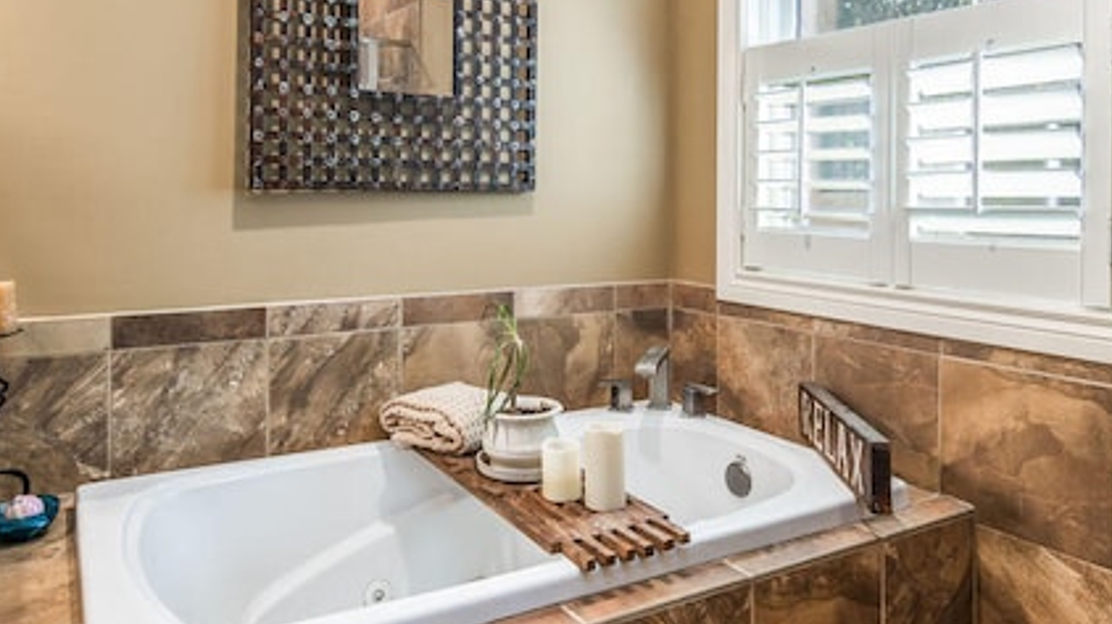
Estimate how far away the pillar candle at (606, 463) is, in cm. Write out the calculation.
Edges: (602, 424), (605, 513)
Actual size ≈ 18.3 cm
Size in the image = √((605 - 602)² + (513 - 424)²) = 89 px
Focal length ≈ 830 px
Distance from the camera = focal length · actual size / size in the image = 830 · 18.3 / 89 = 170.7 cm
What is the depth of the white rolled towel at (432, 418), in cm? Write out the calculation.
Edges: (378, 417), (485, 417)
Actual size ≈ 27.0 cm
Size in the image = 485 - 378 = 107 px
Distance from the camera = focal length · actual size / size in the image = 830 · 27.0 / 107 = 209.4 cm
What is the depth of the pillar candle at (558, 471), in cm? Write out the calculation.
Edges: (561, 438), (561, 504)
Actual size ≈ 14.1 cm
Size in the image = 504 - 438 = 66 px
Distance from the camera = focal length · actual size / size in the image = 830 · 14.1 / 66 = 177.3 cm
